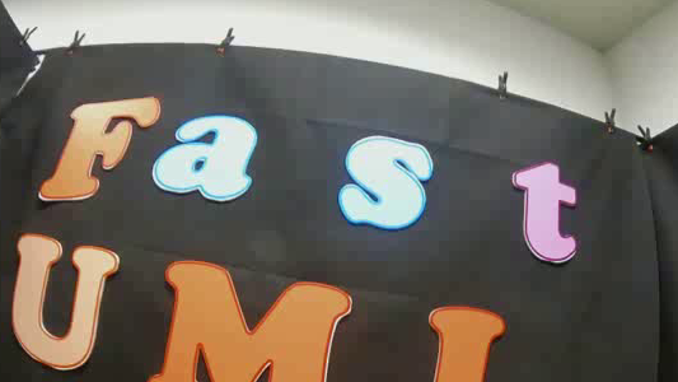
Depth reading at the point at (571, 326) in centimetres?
72.9cm

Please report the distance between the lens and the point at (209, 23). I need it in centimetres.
192.7cm

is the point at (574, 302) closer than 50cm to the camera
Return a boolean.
false

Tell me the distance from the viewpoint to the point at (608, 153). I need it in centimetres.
103.5cm

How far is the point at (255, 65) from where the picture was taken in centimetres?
108.5cm

